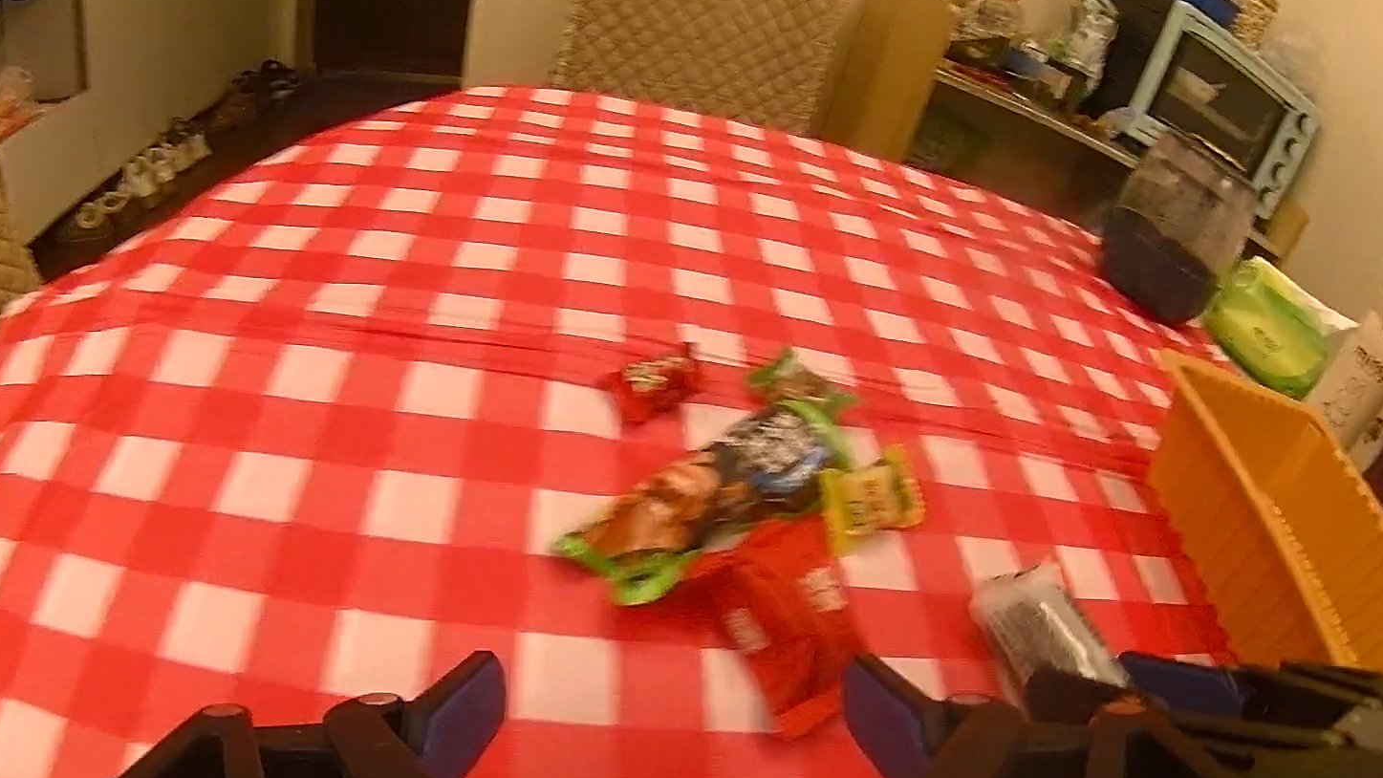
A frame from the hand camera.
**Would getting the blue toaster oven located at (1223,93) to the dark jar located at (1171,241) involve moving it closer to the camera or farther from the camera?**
closer

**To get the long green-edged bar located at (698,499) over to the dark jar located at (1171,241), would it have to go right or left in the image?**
right

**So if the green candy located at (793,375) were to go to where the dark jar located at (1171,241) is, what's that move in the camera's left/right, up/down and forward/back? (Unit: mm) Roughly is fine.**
365 mm right / 160 mm up / 174 mm forward

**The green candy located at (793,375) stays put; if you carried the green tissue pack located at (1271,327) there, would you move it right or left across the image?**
left

